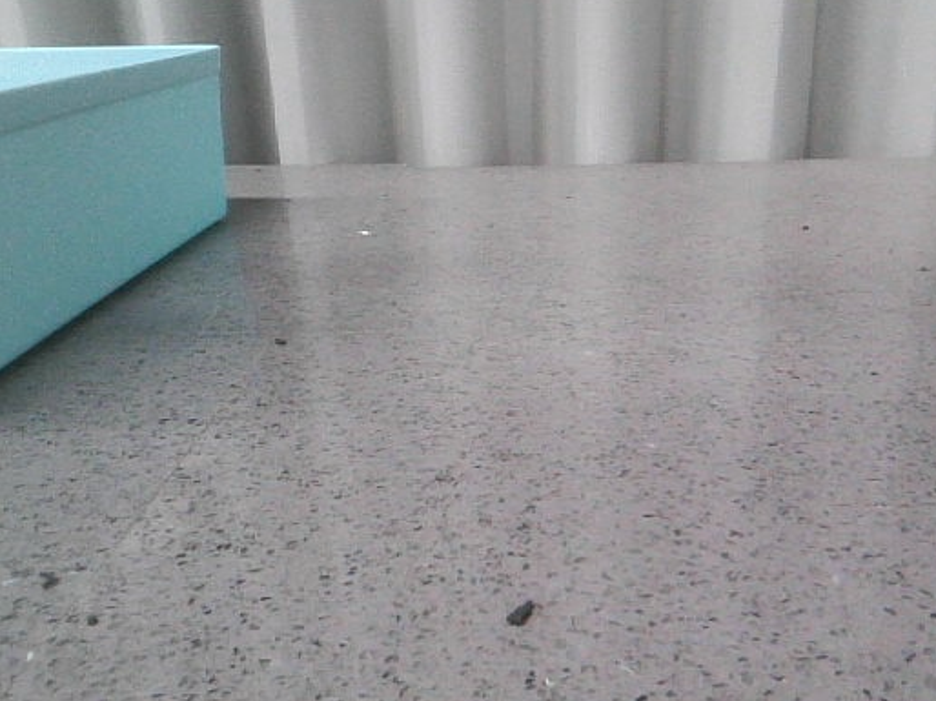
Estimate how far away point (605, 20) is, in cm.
67.9
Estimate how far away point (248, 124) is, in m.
0.81
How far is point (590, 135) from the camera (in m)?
0.71
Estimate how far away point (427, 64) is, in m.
0.70
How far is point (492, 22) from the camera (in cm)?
72.0
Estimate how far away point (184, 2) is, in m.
0.70
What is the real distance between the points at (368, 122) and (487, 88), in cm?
11.2
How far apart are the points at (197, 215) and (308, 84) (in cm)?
23.5
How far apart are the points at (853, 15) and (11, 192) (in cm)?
64.3
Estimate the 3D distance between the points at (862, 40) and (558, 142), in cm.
26.3
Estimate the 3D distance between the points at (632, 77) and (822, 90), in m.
0.18
